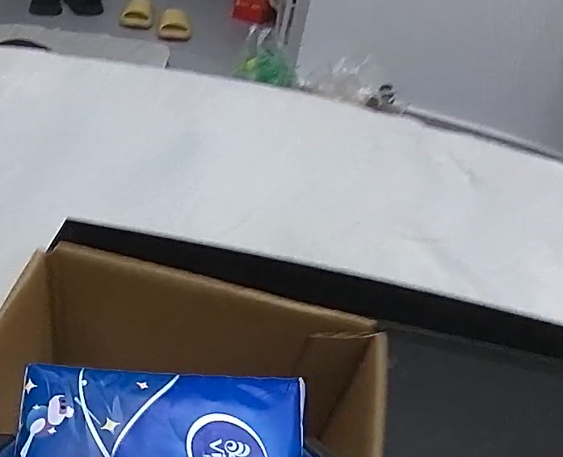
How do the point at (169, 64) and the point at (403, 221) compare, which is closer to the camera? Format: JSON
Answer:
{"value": "point at (403, 221)"}
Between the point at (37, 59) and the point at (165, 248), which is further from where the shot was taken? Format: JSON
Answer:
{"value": "point at (37, 59)"}
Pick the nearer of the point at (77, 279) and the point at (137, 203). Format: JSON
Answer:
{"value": "point at (77, 279)"}
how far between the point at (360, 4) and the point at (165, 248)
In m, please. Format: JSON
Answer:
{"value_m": 1.285}
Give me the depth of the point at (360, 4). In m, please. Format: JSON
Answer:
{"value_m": 1.477}
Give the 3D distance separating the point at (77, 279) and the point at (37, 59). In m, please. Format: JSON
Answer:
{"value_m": 0.464}
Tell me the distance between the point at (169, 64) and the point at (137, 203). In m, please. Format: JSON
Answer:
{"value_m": 1.346}
